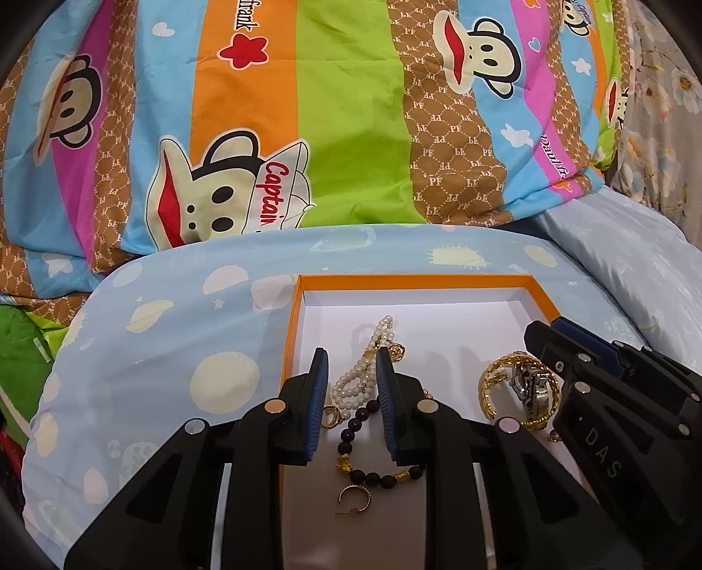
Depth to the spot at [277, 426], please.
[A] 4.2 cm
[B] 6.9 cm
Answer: [B]
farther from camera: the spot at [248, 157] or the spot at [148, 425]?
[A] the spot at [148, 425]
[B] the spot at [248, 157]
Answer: [B]
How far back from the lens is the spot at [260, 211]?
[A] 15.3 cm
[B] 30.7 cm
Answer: [B]
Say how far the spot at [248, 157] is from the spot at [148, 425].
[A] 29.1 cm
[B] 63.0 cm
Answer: [A]
